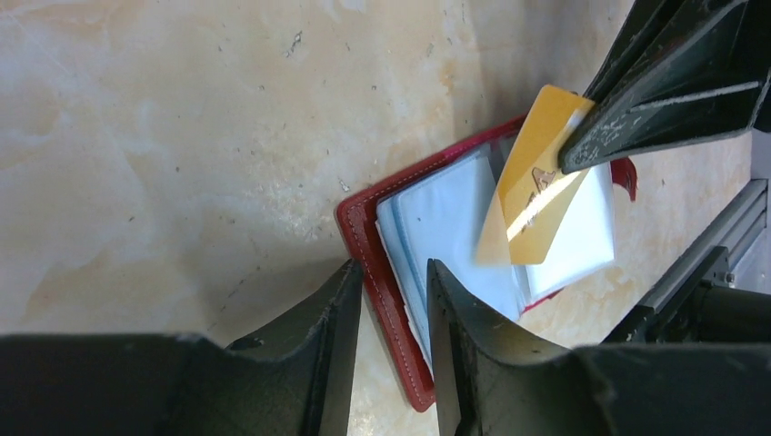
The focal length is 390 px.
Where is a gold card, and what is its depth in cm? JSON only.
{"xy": [536, 190], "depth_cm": 18.5}
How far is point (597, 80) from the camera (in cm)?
17.0
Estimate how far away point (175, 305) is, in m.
0.118
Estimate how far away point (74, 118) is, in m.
0.100
